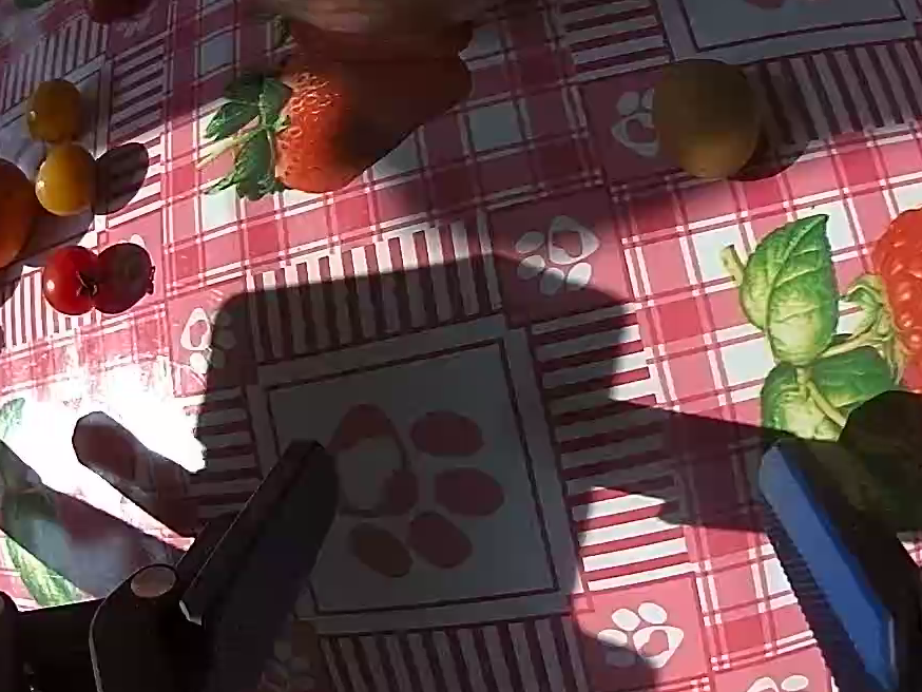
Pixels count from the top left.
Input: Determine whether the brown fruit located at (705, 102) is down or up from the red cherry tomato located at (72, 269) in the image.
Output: up
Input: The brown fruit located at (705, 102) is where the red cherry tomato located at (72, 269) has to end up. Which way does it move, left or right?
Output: right
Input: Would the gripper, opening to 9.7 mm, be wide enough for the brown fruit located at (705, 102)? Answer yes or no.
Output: no
